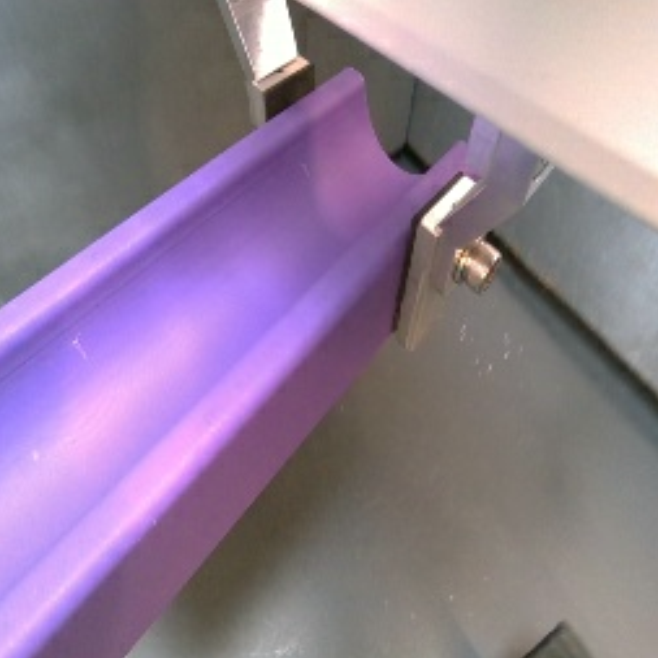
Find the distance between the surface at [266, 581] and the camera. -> 16.7 cm
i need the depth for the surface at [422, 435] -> 20.0 cm
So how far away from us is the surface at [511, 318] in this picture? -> 23.6 cm
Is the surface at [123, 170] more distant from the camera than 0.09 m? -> Yes
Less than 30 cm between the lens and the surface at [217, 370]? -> Yes
